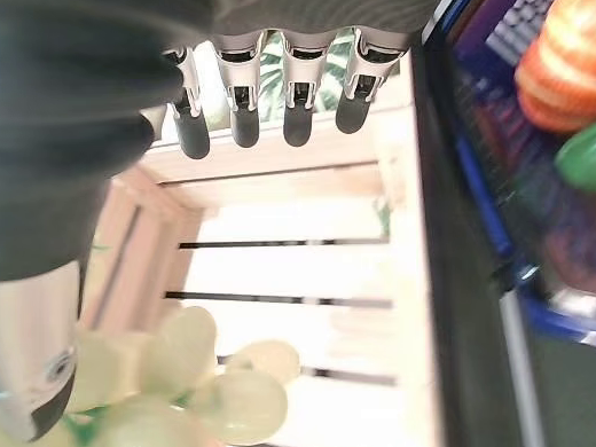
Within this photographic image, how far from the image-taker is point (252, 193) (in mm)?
487

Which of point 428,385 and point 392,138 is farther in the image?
point 392,138

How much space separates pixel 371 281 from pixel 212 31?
36.5cm

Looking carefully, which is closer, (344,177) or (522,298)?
(522,298)

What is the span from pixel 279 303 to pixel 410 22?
1.196ft

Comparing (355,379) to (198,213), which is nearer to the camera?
(355,379)

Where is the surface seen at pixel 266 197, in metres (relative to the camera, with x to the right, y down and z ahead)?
(-0.043, -0.035, 0.492)

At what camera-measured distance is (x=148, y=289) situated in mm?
470

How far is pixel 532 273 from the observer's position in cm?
28.8

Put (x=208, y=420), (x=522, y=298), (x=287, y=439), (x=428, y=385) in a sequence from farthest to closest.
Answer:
1. (x=287, y=439)
2. (x=522, y=298)
3. (x=428, y=385)
4. (x=208, y=420)

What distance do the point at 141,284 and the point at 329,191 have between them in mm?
273

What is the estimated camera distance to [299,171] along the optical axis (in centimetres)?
44.0

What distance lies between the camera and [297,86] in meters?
0.152

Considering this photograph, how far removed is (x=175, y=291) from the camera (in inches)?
18.84

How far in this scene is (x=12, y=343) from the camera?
5.9 cm

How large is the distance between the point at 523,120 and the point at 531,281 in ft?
0.866

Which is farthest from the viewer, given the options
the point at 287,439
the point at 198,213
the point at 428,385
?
the point at 198,213

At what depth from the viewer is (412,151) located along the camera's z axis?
31.2 cm

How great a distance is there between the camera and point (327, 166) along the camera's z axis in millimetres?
424

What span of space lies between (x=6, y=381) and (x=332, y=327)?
0.345 m

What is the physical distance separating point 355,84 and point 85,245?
0.407 feet

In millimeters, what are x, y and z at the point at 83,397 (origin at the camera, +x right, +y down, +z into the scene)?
(-63, 51, 102)

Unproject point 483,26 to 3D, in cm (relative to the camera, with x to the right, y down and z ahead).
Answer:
(23.5, -25.0, 48.5)
